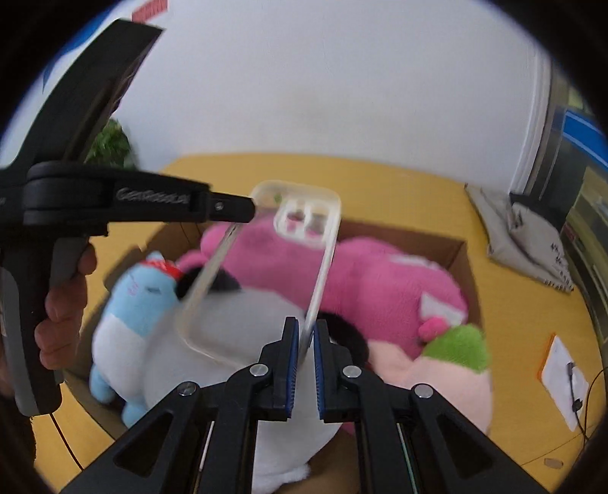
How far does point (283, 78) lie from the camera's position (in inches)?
21.52

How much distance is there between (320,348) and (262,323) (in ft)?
0.159

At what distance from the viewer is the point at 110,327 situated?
0.542ft

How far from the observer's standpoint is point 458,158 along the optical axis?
0.586 meters

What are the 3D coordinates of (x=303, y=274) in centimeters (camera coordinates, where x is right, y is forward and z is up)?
(-0.2, 22.2, -1.1)

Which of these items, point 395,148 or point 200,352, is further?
point 395,148

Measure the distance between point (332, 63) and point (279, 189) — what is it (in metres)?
0.598

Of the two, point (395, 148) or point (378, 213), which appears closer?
point (378, 213)

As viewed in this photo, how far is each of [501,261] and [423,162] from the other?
1.411ft

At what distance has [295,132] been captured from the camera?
67.7 centimetres

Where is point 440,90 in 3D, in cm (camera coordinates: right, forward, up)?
(39.0, 45.3, 50.2)

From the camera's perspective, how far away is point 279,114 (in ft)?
2.100

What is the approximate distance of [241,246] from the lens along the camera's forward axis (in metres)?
0.235

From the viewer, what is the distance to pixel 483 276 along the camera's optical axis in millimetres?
344

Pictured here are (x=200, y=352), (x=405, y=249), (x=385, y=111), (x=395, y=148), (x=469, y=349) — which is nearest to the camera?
(x=200, y=352)

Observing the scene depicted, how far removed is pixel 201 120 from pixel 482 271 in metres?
0.968

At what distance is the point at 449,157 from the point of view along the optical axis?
59.6cm

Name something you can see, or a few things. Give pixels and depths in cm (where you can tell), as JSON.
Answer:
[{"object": "white plush", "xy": [236, 342], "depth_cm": 11.6}, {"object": "clear phone case", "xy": [266, 274]}, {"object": "blue plush", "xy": [129, 304], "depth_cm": 18.0}]
